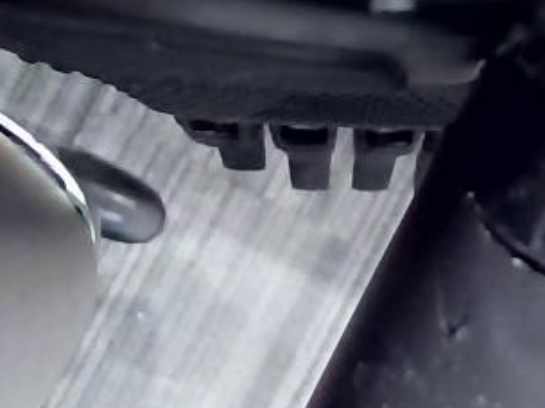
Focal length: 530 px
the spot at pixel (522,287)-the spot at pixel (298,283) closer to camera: The spot at pixel (522,287)
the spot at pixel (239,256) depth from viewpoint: 63.0 centimetres
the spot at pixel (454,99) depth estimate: 6.5 centimetres
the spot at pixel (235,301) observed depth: 63.2 centimetres
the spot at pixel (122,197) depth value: 57.7 centimetres
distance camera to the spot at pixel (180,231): 62.4 centimetres
